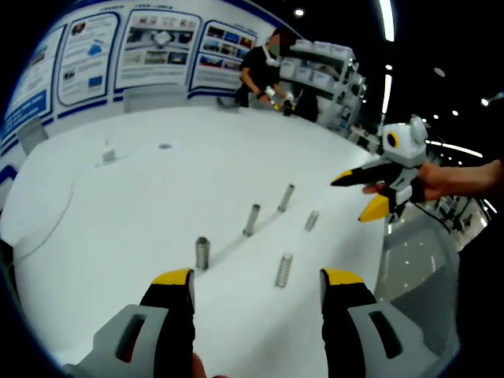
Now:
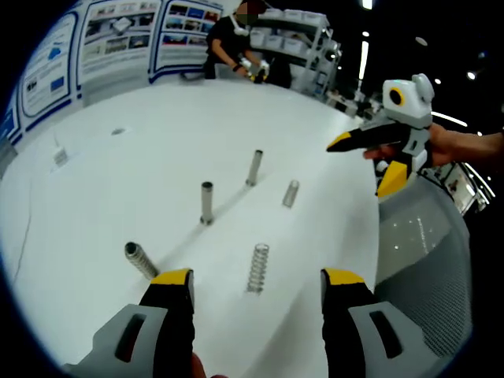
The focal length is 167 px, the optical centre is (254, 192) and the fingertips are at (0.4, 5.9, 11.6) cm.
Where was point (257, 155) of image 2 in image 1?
[290, 189]
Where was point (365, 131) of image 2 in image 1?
[365, 170]
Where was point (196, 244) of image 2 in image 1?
[237, 250]
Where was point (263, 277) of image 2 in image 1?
[286, 282]
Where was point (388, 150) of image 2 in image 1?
[382, 186]
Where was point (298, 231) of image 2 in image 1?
[315, 250]
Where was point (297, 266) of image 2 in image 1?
[311, 276]
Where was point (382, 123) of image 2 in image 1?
[380, 162]
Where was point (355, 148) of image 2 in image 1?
[355, 184]
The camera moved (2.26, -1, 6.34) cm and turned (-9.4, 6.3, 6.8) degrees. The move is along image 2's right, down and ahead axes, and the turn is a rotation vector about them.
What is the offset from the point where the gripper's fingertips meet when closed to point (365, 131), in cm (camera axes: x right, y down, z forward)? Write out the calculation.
In image 1: (365, 170)
Lens distortion: too large to triangulate
Estimated depth: about 20.0 cm
Right of the camera: about 16.6 cm
Down from the camera: about -9.2 cm
From the fingertips = (right, down, depth) - fingertips = (16.6, -9.2, 20.0) - (0.4, 5.9, 11.6) = (16.2, -15.1, 8.4) cm
Would closing now pinch that exact spot? no
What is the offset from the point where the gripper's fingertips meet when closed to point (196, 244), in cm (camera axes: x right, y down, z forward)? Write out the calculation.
In image 1: (237, 250)
Lens distortion: too large to triangulate
Estimated depth: about 16.7 cm
Right of the camera: about -6.3 cm
Down from the camera: about 5.6 cm
From the fingertips = (right, down, depth) - fingertips = (-6.3, 5.6, 16.7) - (0.4, 5.9, 11.6) = (-6.7, -0.3, 5.1) cm
Would closing now pinch that exact spot? no
